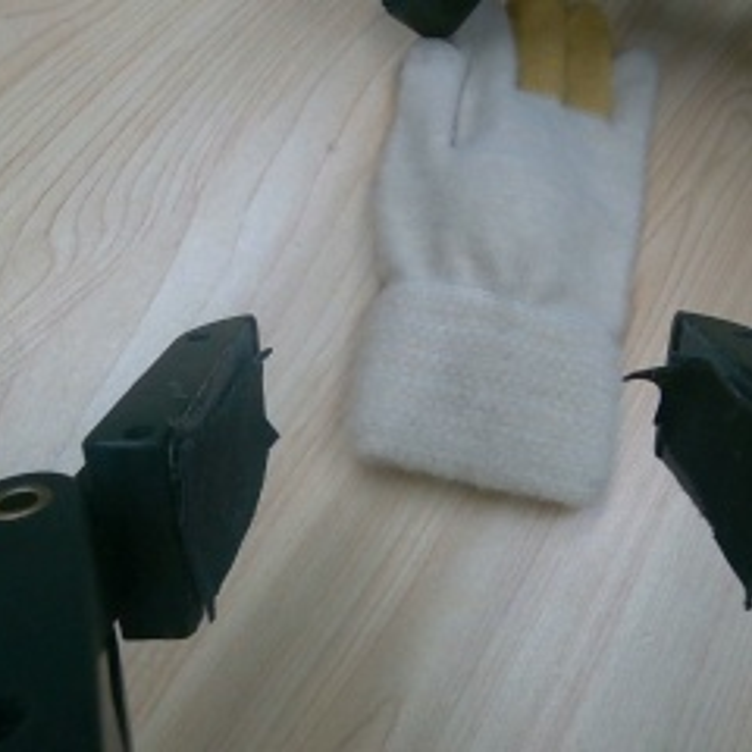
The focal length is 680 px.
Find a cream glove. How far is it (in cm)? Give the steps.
Position in the image: (509, 267)
Opposite edges: (378, 236), (630, 268)
Size in the image = √((630 − 378)² + (268 − 236)²) = 254 px
Physical size ≈ 8.4 cm
Depth = focal length × physical size / size in the image = 680 × 8.4 / 254 = 22.5 cm
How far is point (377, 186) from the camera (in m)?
0.229
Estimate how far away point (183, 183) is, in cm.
22.0
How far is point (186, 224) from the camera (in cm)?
21.4
